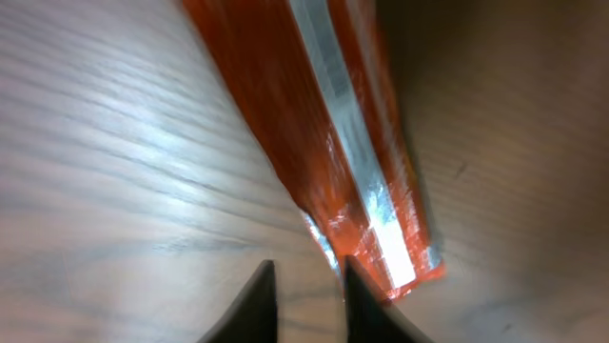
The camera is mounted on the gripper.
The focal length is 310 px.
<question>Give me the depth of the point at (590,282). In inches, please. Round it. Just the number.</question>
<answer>8</answer>
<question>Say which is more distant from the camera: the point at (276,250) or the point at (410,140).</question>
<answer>point at (276,250)</answer>
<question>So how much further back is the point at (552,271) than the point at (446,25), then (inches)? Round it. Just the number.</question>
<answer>4</answer>
